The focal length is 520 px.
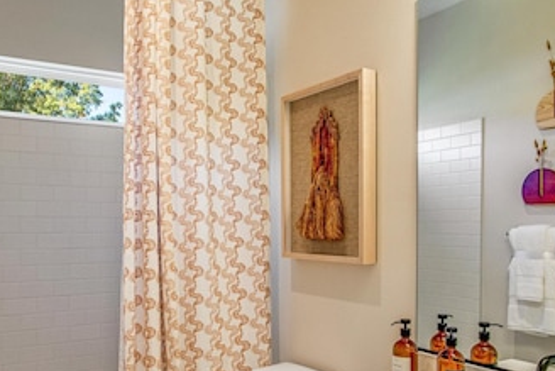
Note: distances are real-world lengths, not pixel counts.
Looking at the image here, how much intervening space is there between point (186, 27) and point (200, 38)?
0.06 metres

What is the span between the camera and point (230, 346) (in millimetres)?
2073

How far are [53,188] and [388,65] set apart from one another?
1897 mm

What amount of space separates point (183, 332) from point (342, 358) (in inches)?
24.5

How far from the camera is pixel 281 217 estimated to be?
2160 millimetres

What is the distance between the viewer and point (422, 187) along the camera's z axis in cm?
161

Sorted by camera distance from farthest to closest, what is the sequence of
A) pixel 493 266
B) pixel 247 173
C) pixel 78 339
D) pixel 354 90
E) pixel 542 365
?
1. pixel 78 339
2. pixel 247 173
3. pixel 354 90
4. pixel 493 266
5. pixel 542 365

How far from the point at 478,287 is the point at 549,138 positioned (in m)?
0.44

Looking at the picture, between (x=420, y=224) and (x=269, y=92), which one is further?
(x=269, y=92)

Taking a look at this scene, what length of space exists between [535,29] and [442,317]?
32.1 inches

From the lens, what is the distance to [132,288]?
1899 mm

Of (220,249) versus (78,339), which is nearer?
(220,249)

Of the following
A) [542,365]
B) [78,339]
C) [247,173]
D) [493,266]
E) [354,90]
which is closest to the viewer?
[542,365]

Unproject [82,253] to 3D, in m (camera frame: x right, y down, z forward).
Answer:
(-1.07, 0.38, 2.80)

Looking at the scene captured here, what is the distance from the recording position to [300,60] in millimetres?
2159

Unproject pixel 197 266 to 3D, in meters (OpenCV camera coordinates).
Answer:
(-0.32, 0.33, 2.03)

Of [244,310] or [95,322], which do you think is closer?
[244,310]

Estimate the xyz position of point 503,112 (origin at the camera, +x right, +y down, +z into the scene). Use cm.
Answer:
(61, -19, 141)

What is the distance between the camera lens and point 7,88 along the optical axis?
108 inches

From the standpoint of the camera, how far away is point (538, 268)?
4.24ft

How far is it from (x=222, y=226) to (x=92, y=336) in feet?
4.05

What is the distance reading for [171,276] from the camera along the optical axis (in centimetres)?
194

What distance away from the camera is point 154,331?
1.89 m
